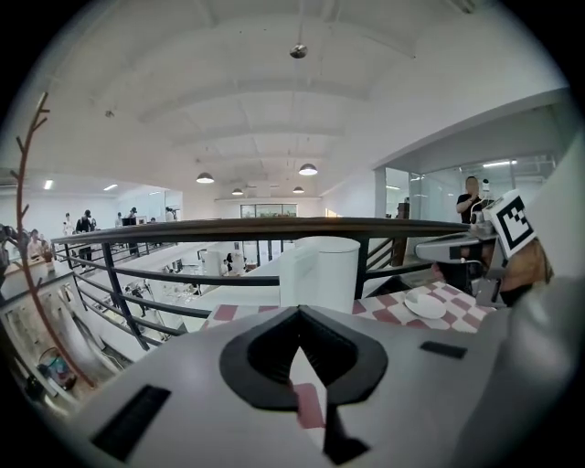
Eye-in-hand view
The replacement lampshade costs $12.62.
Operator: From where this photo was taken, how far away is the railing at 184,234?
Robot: 0.43 meters.
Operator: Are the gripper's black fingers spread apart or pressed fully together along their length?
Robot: Spread apart
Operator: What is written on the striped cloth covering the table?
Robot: The cloth is checked, not striped, and no writing is visible on it.
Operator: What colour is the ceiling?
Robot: The ceiling is white.
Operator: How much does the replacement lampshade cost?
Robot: The replacement lampshade costs $12.62.
